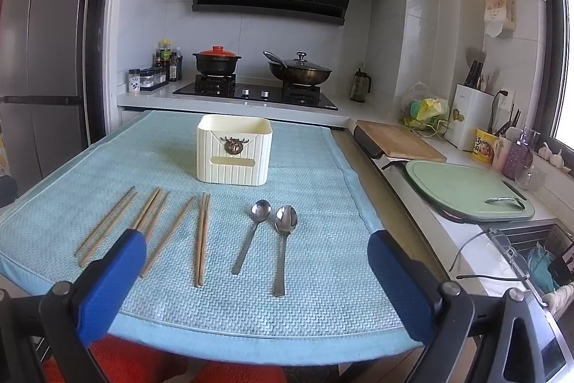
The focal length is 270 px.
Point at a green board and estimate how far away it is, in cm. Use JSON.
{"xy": [460, 191], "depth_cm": 48.5}
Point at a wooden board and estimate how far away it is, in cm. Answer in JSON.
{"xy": [397, 141], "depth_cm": 76.0}
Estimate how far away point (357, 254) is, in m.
0.421
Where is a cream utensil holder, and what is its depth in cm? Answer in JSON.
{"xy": [234, 145], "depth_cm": 56.7}
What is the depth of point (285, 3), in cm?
132.9
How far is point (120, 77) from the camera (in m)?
1.108
